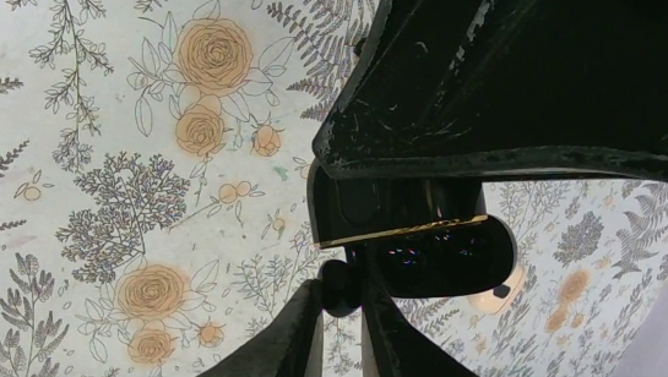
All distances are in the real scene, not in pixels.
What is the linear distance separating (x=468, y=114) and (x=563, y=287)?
47.6 centimetres

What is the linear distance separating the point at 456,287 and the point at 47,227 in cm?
22.9

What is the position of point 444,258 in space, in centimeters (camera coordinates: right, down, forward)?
(3.1, 2.0, 14.6)

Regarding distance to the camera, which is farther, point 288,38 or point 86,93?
point 288,38

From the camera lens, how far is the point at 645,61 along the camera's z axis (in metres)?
0.080

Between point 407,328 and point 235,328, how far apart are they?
0.284m

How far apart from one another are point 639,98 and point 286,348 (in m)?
0.069

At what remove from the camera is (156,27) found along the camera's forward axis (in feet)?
0.871

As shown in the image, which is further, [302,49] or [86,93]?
[302,49]

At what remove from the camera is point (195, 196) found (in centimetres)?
31.0

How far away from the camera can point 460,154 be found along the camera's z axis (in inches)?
4.14

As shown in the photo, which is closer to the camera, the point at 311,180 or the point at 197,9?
the point at 311,180

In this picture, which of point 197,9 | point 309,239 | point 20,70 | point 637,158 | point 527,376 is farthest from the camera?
point 527,376

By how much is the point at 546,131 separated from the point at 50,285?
28.6 cm

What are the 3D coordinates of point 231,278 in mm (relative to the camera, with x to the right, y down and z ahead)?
(-67, 59, 344)

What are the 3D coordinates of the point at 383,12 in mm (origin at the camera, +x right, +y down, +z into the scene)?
(11, -38, 117)

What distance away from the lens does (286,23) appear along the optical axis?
11.54 inches

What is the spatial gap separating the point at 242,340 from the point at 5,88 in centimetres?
21.3

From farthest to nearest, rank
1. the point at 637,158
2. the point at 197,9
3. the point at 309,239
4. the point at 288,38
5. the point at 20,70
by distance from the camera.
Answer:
the point at 309,239 > the point at 288,38 > the point at 197,9 > the point at 20,70 > the point at 637,158

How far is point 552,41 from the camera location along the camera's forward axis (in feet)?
0.302

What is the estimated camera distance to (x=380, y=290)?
5.00 inches

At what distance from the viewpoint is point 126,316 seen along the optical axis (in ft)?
1.054

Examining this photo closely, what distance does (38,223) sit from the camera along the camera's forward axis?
277 mm
